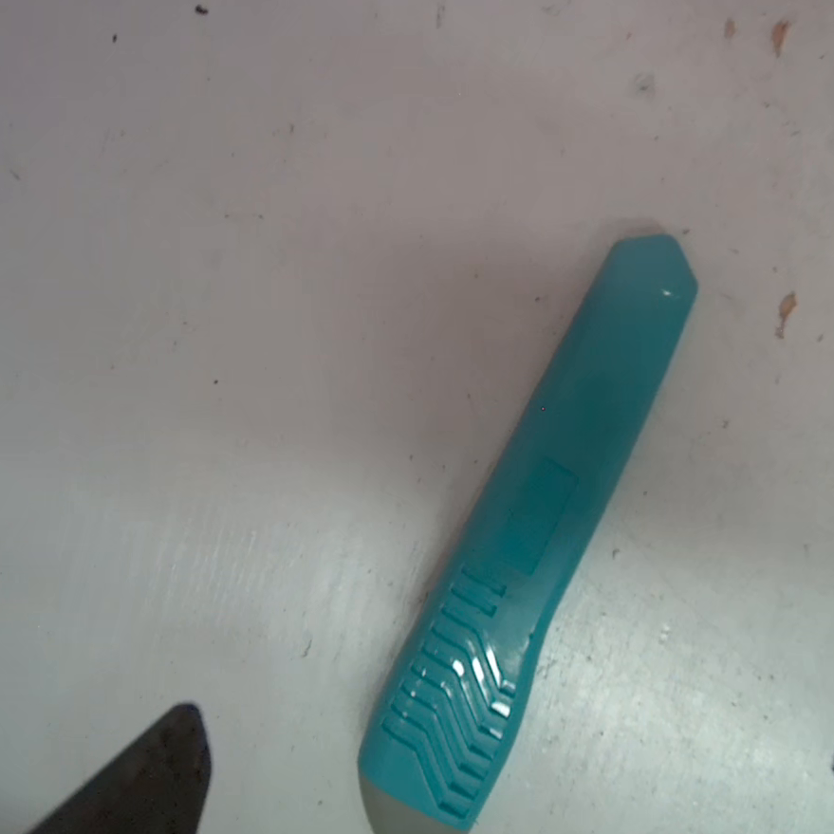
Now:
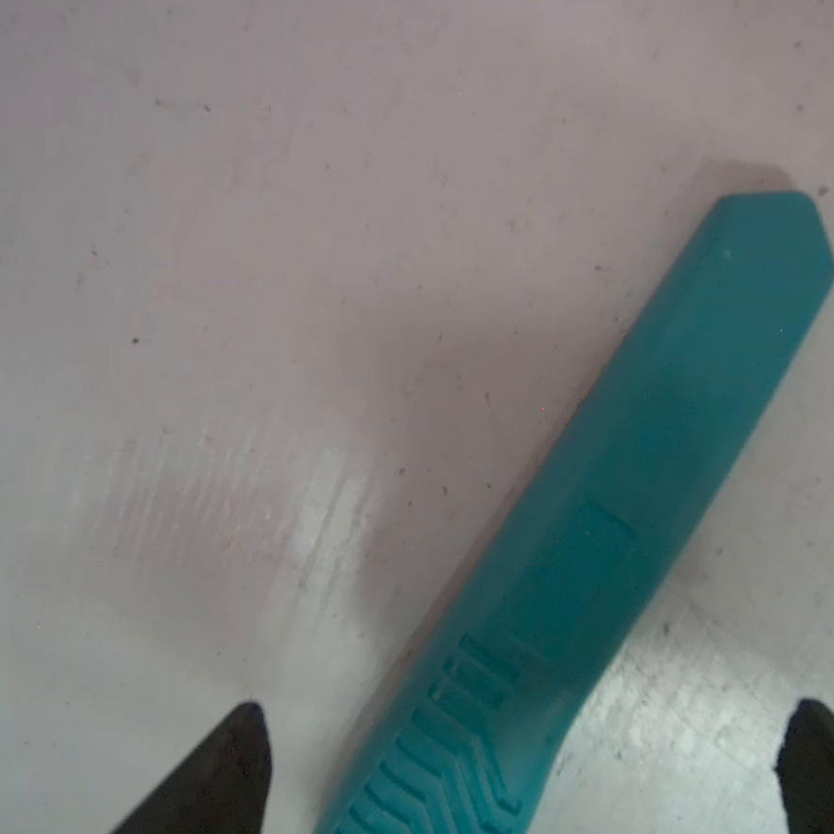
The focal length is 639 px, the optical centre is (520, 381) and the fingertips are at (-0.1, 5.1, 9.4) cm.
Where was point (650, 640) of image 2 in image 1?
[603, 565]
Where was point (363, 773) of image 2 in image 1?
[399, 675]
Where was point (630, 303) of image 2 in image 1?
[562, 321]
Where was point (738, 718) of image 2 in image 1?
[674, 619]
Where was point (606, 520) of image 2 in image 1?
[558, 470]
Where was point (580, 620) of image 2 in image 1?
[546, 547]
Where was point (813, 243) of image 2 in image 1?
[680, 268]
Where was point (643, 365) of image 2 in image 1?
[573, 364]
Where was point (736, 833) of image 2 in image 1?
[684, 711]
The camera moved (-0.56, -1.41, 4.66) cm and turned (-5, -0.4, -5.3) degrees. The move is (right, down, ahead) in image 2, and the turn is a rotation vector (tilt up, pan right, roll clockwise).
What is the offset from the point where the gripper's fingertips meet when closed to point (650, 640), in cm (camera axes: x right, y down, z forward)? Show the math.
Match in image 1: (603, 565)
Lens distortion: small
With the camera's turn undone = (603, 565) rotated by (5, 0.4, 5.3) degrees = (591, 513)
Shift in y = 513 − 640 = -127 px
Pixels from centre = 513 − 381 = 132 px
Depth = (focal length × move down − pixels from centre × move ahead) / shift = (639 × (-1.41) − 132 × 4.66) / (-127) = (-900.99 − 615.12) / (-127) = -1516.11 / (-127) = 11.9 cm
Right of the camera ≈ 2.4 cm
Down from the camera ≈ 4.5 cm
From the fingertips = (right, down, depth) − fingertips = (2.4, 4.5, 11.9) − (-0.1, 5.1, 9.4) = (2.5, -0.6, 2.5) cm
Between the fingers? no
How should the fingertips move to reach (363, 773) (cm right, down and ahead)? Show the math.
Match in image 1: (399, 675)
Lens distortion: small
With the camera's turn undone = (399, 675) rotated by (5, 0.4, 5.3) degrees = (385, 598)
Shift in y = 598 − 773 = -175 px
Pixels from centre = 598 − 381 = 217 px
Depth = (focal length × move down − pixels from centre × move ahead) / shift = (639 × (-1.41) − 217 × 4.66) / (-175) = (-900.99 − 1011.22) / (-175) = -1912.21 / (-175) = 10.9 cm
Right of the camera ≈ -2.7 cm
Down from the camera ≈ 6.3 cm
From the fingertips = (right, down, depth) − fingertips = (-2.7, 6.3, 10.9) − (-0.1, 5.1, 9.4) = (-2.6, 1.2, 1.5) cm
Between the fingers? maybe
